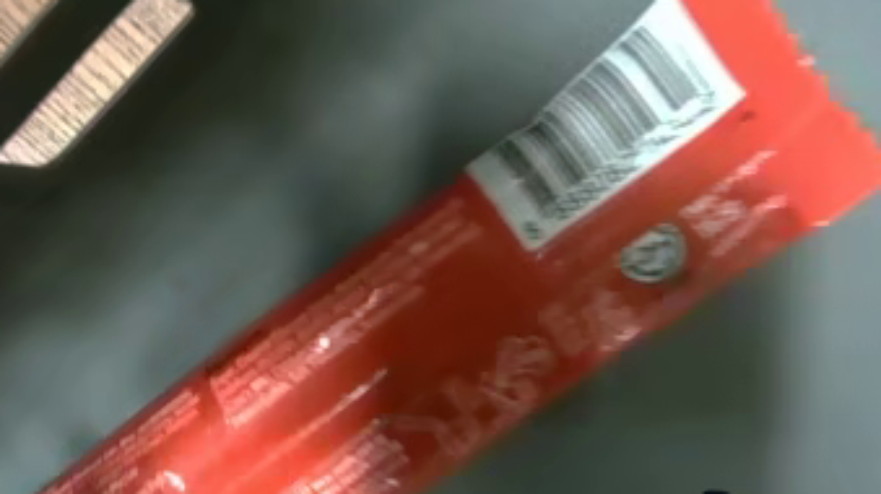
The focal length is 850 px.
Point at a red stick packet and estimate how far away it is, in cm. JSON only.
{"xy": [689, 157], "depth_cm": 10.4}
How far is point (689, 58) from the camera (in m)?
0.104
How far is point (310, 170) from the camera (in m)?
0.112
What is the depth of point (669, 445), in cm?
11.4
